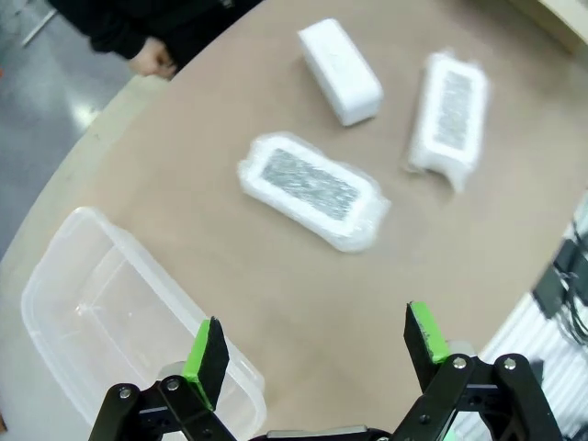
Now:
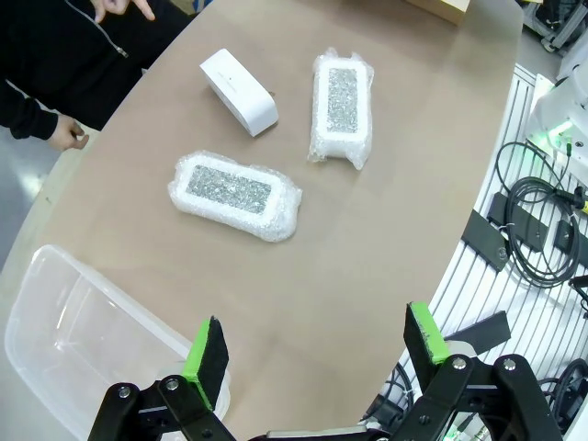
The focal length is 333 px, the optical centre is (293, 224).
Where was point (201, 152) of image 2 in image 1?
[285, 134]
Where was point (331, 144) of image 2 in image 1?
[433, 157]
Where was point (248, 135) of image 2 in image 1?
[338, 123]
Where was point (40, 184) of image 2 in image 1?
[91, 119]
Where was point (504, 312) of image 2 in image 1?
[543, 362]
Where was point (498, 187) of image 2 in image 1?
[571, 234]
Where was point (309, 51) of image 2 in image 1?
[422, 44]
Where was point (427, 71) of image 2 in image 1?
[537, 96]
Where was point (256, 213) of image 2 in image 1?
[335, 219]
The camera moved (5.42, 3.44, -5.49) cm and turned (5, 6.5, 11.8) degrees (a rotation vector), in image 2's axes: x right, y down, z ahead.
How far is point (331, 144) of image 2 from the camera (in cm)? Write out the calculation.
Match in image 1: (433, 157)
Lens distortion: too large to triangulate
Depth by eye: about 42.7 cm
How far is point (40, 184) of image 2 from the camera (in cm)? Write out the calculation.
Match in image 1: (91, 119)
Lens distortion: too large to triangulate
Depth by eye: about 145.5 cm
